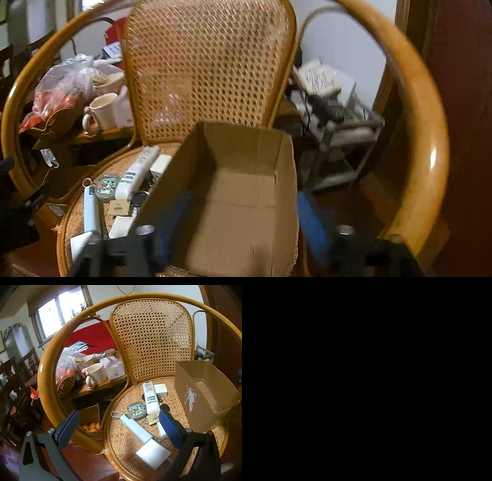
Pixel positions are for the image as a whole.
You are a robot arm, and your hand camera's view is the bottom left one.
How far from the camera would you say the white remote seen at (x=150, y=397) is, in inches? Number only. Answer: 11.2
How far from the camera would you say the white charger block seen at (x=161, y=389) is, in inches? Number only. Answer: 12.6
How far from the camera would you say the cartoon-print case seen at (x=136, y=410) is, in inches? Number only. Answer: 10.6
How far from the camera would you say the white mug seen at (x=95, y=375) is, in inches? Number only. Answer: 18.2
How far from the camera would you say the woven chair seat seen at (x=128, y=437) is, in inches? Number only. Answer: 9.0
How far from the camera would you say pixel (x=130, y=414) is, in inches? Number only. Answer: 10.4
